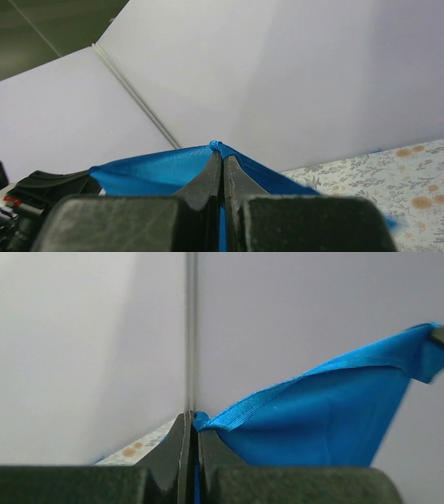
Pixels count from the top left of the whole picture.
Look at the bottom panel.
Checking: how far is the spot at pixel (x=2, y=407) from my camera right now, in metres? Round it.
~0.62 m

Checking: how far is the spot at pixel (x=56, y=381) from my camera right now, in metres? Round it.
~0.70 m

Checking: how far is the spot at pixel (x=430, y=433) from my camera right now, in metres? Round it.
~0.70 m

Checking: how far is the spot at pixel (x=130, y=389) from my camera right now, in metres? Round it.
~0.90 m

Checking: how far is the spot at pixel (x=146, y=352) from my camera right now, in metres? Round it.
~0.90 m

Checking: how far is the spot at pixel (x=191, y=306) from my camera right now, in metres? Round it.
~0.98 m

